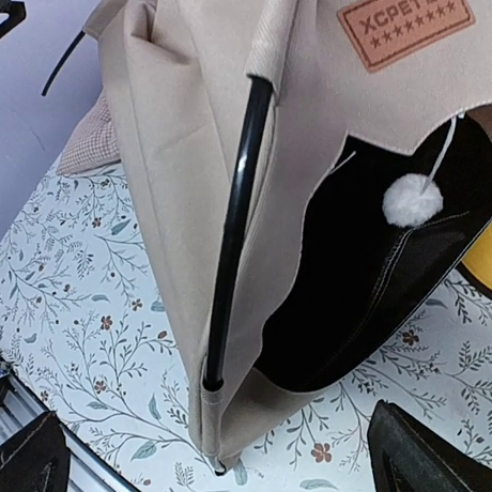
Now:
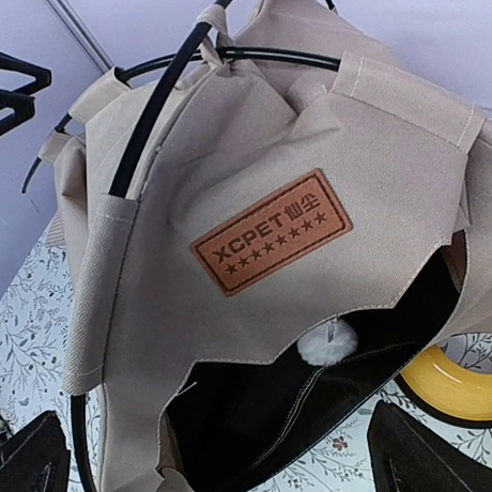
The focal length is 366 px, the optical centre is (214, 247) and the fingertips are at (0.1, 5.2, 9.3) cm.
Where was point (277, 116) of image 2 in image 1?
out of view
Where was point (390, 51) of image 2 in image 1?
out of view
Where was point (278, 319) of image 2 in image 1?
[416, 104]
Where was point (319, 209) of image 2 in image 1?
out of view
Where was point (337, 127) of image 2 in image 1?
out of view
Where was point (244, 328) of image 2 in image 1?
[386, 109]
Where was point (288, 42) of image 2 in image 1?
out of view
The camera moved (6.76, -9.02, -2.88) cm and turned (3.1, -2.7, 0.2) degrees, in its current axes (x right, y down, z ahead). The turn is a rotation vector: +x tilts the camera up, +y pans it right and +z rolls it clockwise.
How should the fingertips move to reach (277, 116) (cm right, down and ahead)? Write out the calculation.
In image 1: out of view, so can't triangulate
Depth by eye ≈ 16.1 cm
Right of the camera ≈ 2.9 cm
Down from the camera ≈ -6.1 cm
Offset = (right, down, depth) − fingertips = (2.9, -6.1, 16.1) − (0.1, 5.2, 9.3) = (2.8, -11.3, 6.8) cm
Would closing now pinch that exact spot? no
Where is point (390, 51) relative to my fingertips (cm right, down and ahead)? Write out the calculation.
In image 1: out of view, so can't triangulate
Depth by eye ≈ 18.1 cm
Right of the camera ≈ 10.7 cm
Down from the camera ≈ -11.8 cm
Offset = (right, down, depth) − fingertips = (10.7, -11.8, 18.1) − (0.1, 5.2, 9.3) = (10.6, -17.0, 8.8) cm
Would closing now pinch that exact spot? no
